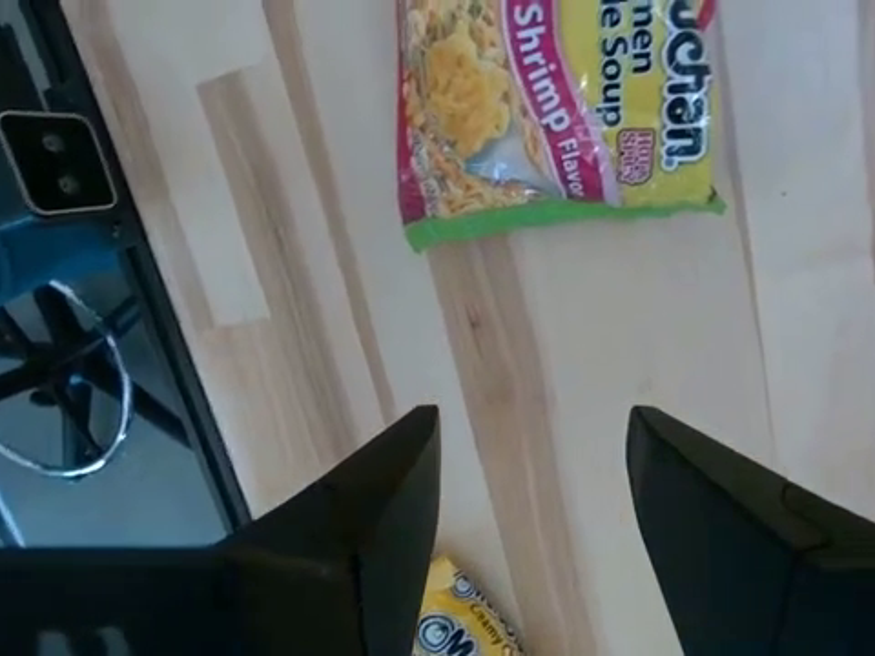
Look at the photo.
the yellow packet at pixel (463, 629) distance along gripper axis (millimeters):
124
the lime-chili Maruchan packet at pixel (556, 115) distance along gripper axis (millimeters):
118
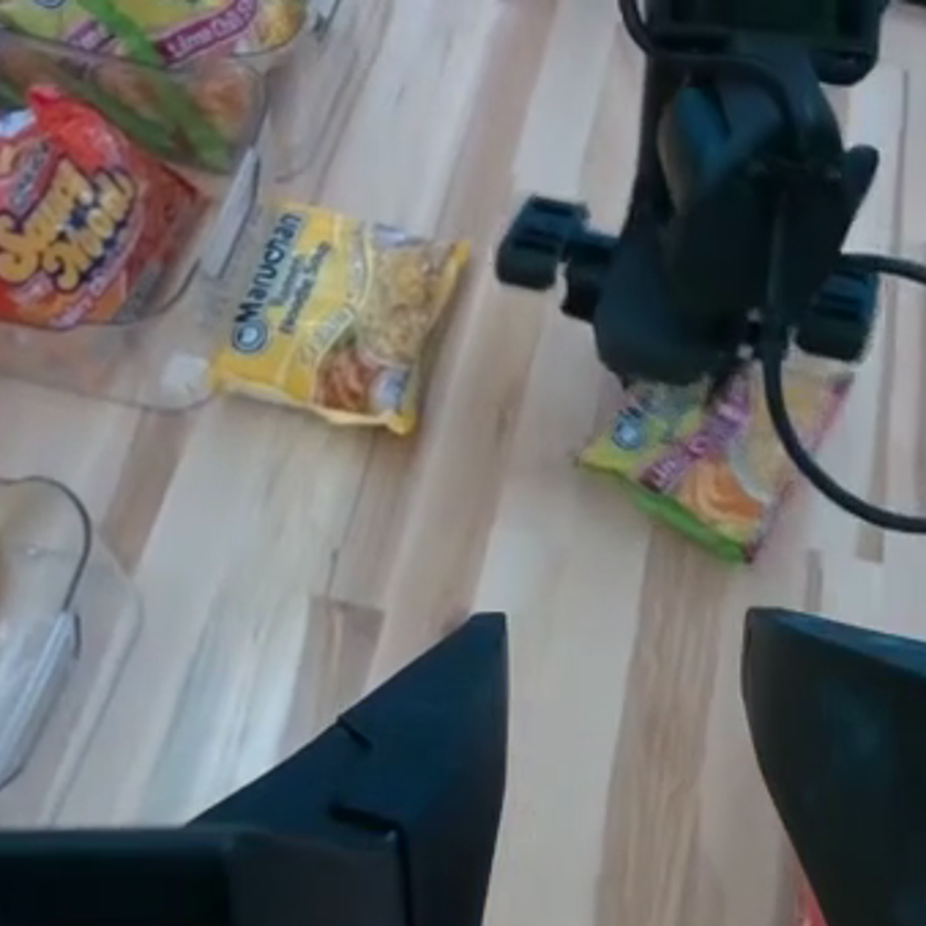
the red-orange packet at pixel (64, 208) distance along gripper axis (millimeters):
361
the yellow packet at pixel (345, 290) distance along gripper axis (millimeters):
401
